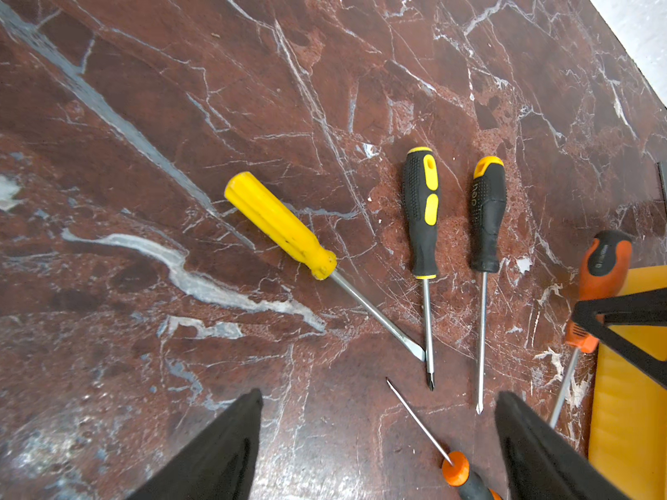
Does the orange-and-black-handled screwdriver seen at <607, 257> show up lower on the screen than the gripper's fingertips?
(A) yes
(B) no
B
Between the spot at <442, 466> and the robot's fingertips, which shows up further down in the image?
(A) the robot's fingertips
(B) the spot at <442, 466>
B
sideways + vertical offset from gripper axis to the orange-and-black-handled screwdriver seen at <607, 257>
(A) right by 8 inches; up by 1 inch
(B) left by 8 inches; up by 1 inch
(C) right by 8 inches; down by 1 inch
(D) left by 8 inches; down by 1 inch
C
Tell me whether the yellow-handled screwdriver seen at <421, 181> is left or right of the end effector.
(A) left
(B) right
B
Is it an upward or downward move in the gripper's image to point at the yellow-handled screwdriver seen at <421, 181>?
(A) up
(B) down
A
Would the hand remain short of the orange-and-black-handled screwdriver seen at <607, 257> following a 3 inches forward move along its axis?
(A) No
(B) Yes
B
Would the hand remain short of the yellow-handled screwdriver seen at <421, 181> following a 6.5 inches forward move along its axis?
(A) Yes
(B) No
B
